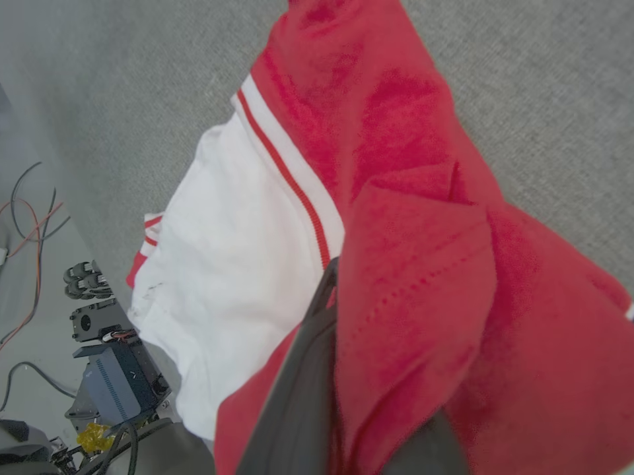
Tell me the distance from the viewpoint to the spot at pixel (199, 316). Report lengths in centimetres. 14.7 cm.
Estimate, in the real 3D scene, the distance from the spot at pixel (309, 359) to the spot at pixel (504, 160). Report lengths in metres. 0.094 m.
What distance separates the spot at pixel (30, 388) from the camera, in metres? 0.877 m.
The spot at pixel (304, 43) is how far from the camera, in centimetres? 9.8 cm.
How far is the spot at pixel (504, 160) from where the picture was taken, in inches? 4.2 in.
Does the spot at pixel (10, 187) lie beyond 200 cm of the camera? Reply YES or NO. NO.
